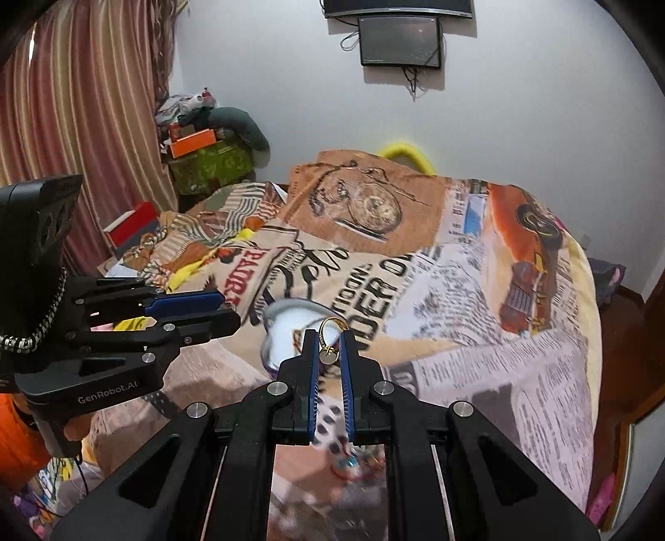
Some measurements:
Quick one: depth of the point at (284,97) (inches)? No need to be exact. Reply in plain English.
Roughly 51 in from the viewpoint.
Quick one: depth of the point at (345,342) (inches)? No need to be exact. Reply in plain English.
Roughly 4 in from the viewpoint.
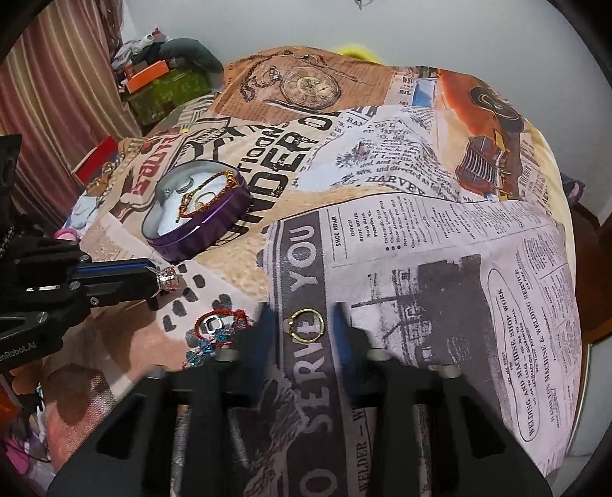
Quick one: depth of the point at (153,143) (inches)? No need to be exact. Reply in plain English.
Roughly 12 in from the viewpoint.
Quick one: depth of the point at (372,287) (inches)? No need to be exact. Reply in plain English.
Roughly 5 in from the viewpoint.
